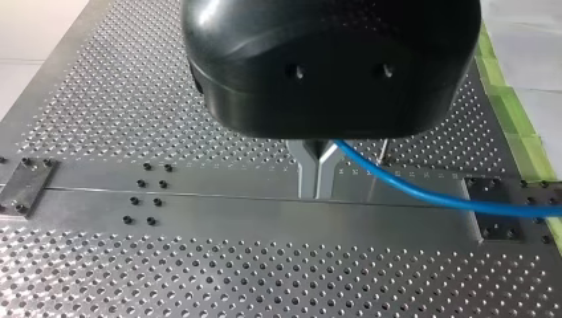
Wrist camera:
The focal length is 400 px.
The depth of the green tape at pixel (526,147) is 61 centimeters.
